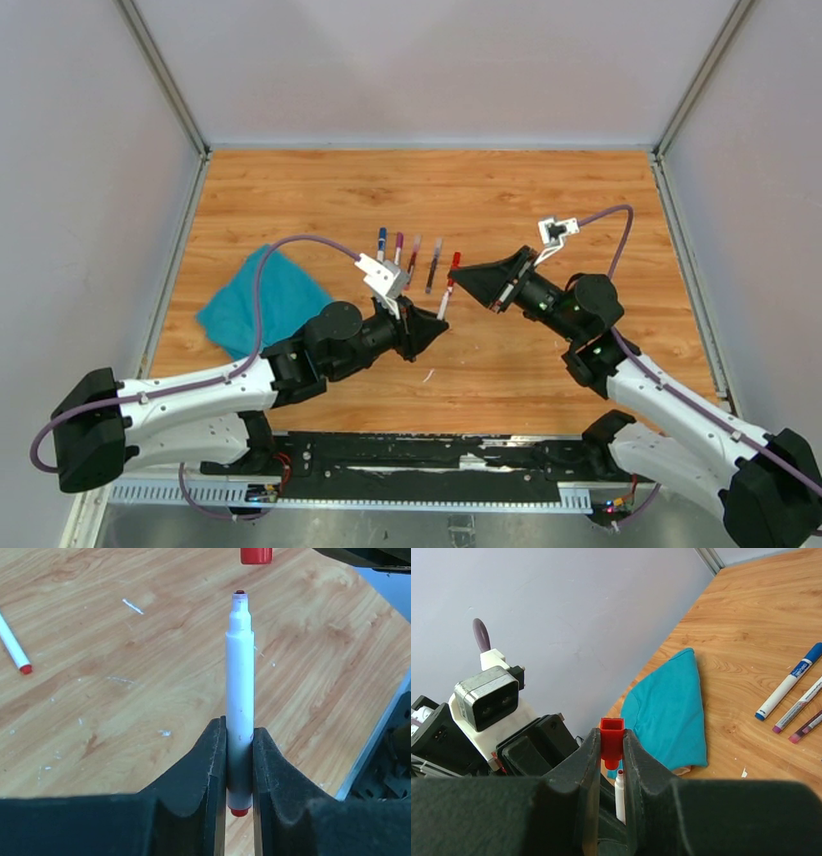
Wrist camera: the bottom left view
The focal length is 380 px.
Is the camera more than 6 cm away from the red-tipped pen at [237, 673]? Yes.
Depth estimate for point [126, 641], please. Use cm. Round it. About 38 cm.
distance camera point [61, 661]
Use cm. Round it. About 35 cm.
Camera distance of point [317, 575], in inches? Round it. About 22 in.
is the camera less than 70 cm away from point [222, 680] Yes.
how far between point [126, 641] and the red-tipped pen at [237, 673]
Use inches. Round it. About 11 in.
